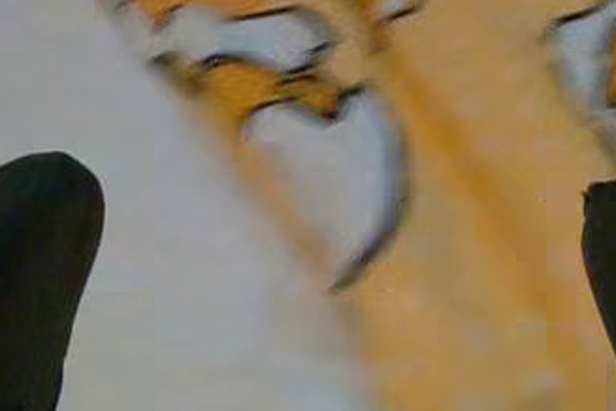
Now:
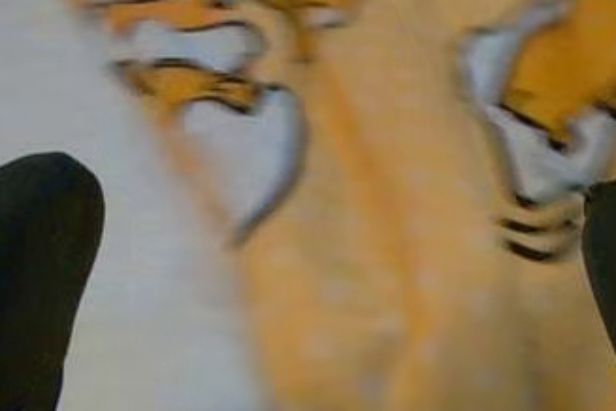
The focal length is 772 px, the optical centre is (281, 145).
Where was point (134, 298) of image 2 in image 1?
[224, 349]
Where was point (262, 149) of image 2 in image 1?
[355, 164]
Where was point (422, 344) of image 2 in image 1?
[587, 404]
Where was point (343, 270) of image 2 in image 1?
[479, 314]
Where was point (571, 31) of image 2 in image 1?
out of view
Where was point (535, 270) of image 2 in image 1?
out of view
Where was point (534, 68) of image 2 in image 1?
out of view
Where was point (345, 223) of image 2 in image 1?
[470, 254]
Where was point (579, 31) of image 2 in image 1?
out of view
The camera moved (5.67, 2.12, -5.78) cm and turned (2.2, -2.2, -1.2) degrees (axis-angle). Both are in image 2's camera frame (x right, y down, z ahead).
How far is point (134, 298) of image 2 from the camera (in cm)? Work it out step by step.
Same point in image 1: (224, 349)
Lens distortion: small
With the camera's turn undone = (224, 349) rotated by (-2.2, 2.2, 1.2) degrees = (249, 380)
Disparity in x = 249 - 134 = 115 px
Pixels from centre = 249 - 281 = -32 px
Depth = (focal length * move right - pixels from centre * move ahead) / disparity = (772 * 5.67 - (-32) * (-5.78)) / 115 = (4377.24 - 184.96) / 115 = 4192.28 / 115 = 36.5 cm
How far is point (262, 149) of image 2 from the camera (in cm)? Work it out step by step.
Same point in image 1: (355, 164)
Lens distortion: small
With the camera's turn undone = (355, 164) rotated by (-2.2, 2.2, 1.2) degrees = (384, 196)
Disparity in x = 384 - 262 = 122 px
Pixels from centre = 384 - 281 = 103 px
Depth = (focal length * move right - pixels from centre * move ahead) / disparity = (772 * 5.67 - 103 * (-5.78)) / 122 = (4377.24 - (-595.34)) / 122 = 4972.58 / 122 = 40.8 cm
